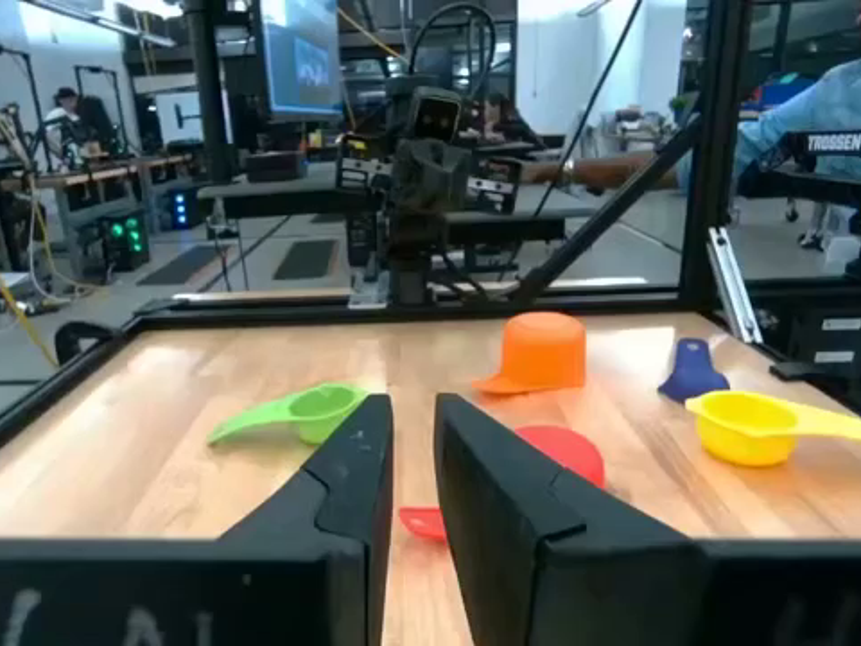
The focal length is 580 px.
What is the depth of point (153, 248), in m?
6.03
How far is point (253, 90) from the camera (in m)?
1.21
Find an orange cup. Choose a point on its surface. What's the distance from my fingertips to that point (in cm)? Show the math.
Where the fingertips would meet: pixel (416, 430), depth ~ 11.0 cm
Orange cup: pixel (542, 352), depth ~ 54.9 cm
Forward = object depth - fingertip depth = 54.9 - 11.0 = 43.9 cm
Right of the fingertips ~ 16.0 cm
Down from the fingertips ~ 0.3 cm
Straight-line distance = sqrt(forward**2 + right**2 + down**2) = sqrt(43.9**2 + 16.0**2 + 0.3**2) = 46.7 cm
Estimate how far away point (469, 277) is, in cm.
80.5
